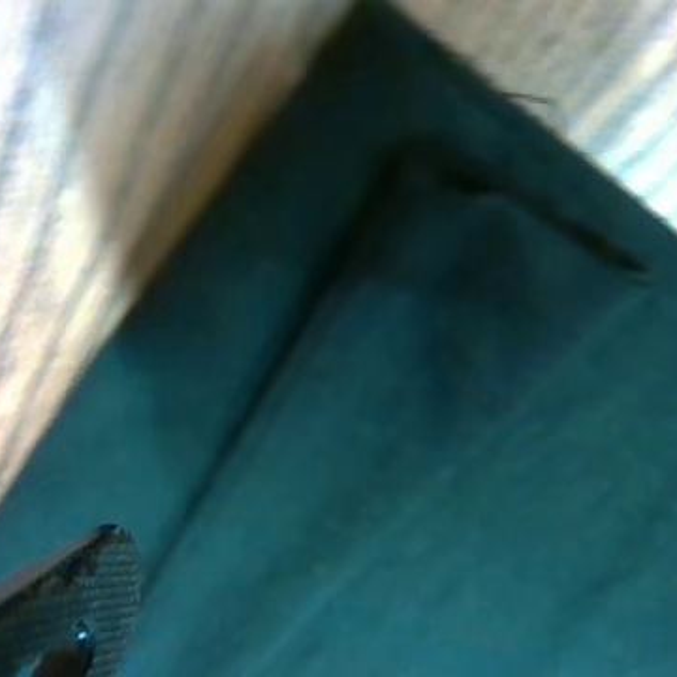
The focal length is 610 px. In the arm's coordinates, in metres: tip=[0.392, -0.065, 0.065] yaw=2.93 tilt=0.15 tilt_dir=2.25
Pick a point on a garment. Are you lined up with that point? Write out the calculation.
Garment: at (440, 403)
Where the gripper would land: (390, 335)
Gap right in the image ~ 0.013 m
Gap up in the image ~ -0.022 m
Image right, in the arm's axes = (cos(yaw), sin(yaw)) = (cos(2.93), sin(2.93)) = (-0.978, 0.210)
Image up, in the arm's axes = (-sin(yaw), cos(yaw)) = (-0.210, -0.978)
Move = gap right * image right + gap up * image up = 0.013 * (-0.978, 0.210) + (-0.022) * (-0.210, -0.978) = (-0.008, 0.024) m
Goal = tip + move = (0.392, -0.065) + (-0.008, 0.024) = (0.384, -0.041) m
Distance to move = sqrt((-0.008)**2 + 0.024**2) = 0.025 m
Lined up (within 0.02 m)? 0.025 >= 0.02, so no
